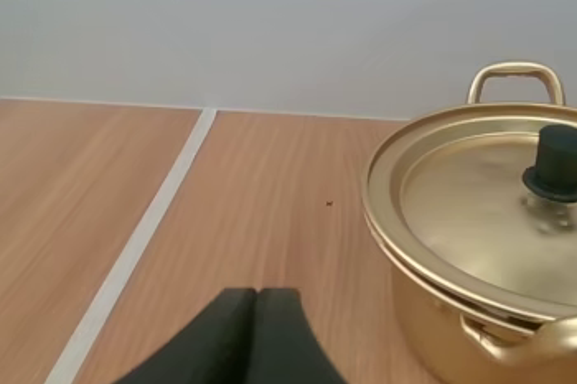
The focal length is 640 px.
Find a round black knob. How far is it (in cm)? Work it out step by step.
Position in the image: (567, 147)
Endpoints: (551, 200), (570, 125)
Size in pixels = sqrt((570 - 551)^2 + (200 - 125)^2) = 77 px
Real size ≈ 3.3 cm
Depth = focal length * real size / size in pixels = 640 * 3.3 / 77 = 27.4 cm
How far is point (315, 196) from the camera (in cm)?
40.7
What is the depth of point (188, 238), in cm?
36.8
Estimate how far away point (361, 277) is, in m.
0.34
